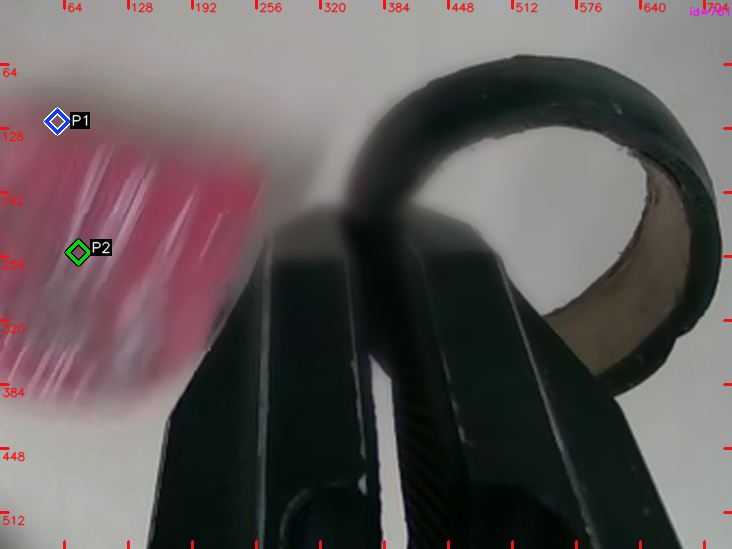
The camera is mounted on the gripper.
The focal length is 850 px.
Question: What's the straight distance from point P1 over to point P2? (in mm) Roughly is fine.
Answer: Roughly 26 millimeters

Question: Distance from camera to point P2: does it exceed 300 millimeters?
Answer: No

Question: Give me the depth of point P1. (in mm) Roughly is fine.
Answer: Roughly 159 millimeters

